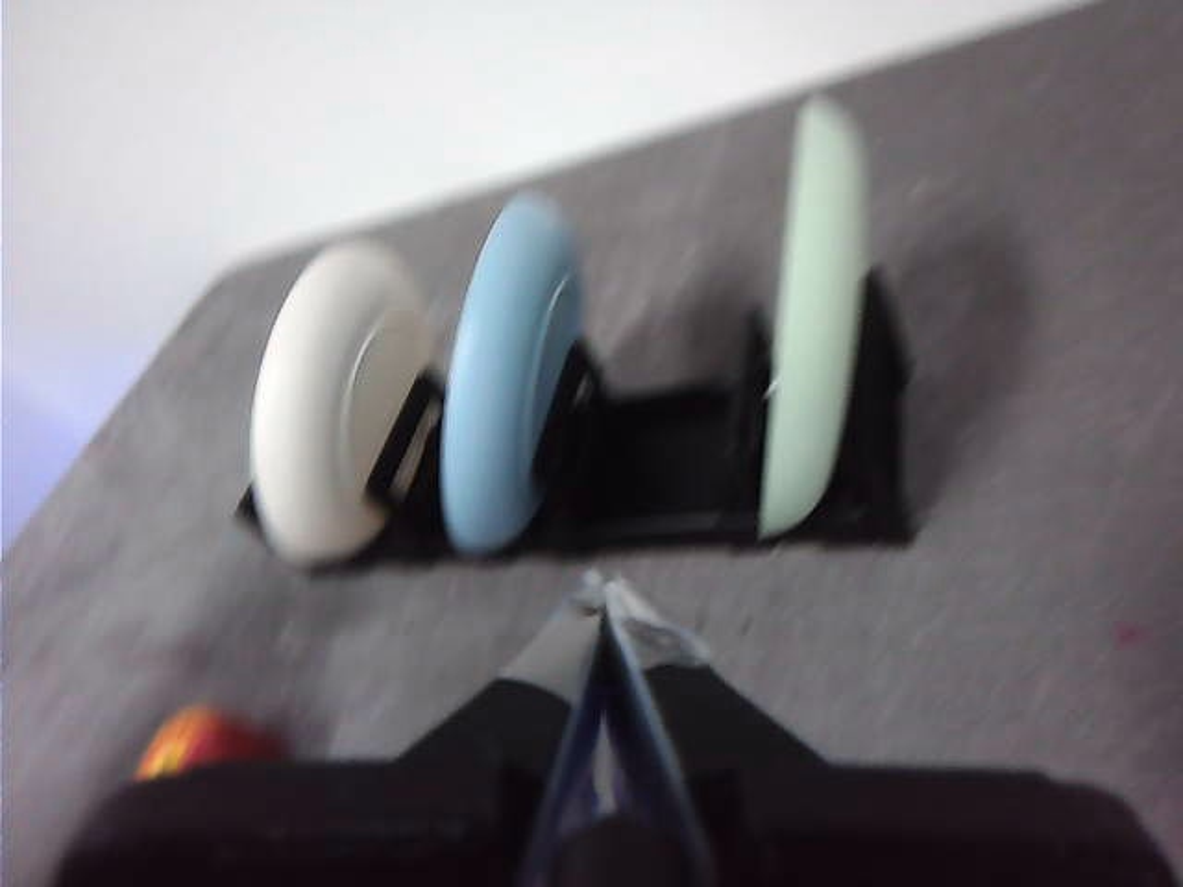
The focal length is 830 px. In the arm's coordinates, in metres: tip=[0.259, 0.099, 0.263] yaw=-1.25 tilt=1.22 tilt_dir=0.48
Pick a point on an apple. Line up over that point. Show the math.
Apple: pixel (193, 740)
Going straight down, the gripper lands: below the picture
Error right in the picture: about -0.313 m
Error up in the picture: about 0.128 m
Picture right, in the arm's axes = (cos(yaw), sin(yaw)) = (cos(-1.25), sin(-1.25)) = (0.315, -0.949)
Picture up, in the arm's axes = (-sin(yaw), cos(yaw)) = (0.949, 0.315)
Move = error right * picture right + error up * picture up = -0.313 * (0.315, -0.949) + 0.128 * (0.949, 0.315) = (0.023, 0.337) m
New position = tip + move = (0.259, 0.099) + (0.023, 0.337) = (0.282, 0.436) m
Length of the move = sqrt(0.023^2 + 0.337^2) = 0.338 m
Lined up to begin with (within 0.02 m)? 0.338 >= 0.02, so no
